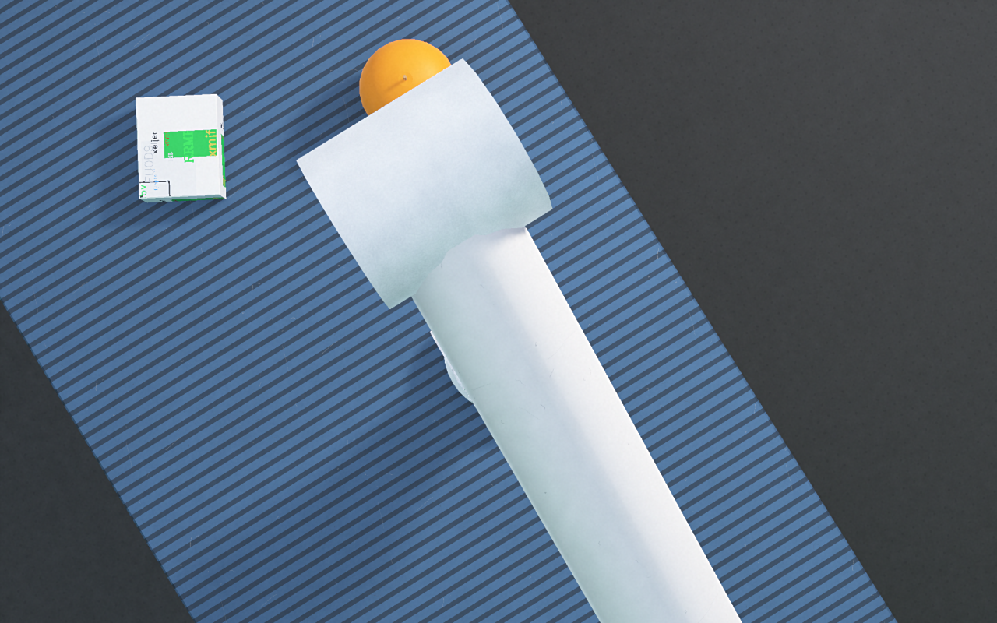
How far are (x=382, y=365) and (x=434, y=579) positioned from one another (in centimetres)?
18.9

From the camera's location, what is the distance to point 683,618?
2.234 feet

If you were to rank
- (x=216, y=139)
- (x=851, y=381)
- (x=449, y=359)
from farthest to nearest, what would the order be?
(x=851, y=381), (x=216, y=139), (x=449, y=359)

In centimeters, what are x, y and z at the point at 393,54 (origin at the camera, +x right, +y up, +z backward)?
(-8.6, 21.2, -116.4)

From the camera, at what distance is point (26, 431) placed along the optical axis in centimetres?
187.5

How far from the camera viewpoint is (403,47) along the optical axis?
116.8 cm

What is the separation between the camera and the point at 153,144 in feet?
3.949

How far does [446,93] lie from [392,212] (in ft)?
0.191

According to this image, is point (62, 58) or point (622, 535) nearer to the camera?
point (622, 535)

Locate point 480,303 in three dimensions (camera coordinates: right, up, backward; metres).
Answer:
(-0.008, 0.004, -0.631)

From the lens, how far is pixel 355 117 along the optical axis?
1.233m

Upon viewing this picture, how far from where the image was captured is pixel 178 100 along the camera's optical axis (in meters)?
1.205

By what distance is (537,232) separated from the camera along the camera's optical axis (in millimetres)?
1228

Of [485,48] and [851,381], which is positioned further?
[851,381]

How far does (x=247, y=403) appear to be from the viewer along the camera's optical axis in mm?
1221

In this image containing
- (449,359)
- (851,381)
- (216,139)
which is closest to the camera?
(449,359)

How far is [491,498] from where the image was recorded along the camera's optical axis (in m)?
1.217

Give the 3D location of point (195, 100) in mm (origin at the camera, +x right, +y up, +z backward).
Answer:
(-258, 180, -1205)

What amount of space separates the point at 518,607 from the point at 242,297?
358 mm

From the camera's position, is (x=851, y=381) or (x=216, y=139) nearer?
(x=216, y=139)

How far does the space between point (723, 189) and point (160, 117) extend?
904 millimetres

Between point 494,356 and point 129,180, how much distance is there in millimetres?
685

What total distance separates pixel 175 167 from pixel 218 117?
0.057m
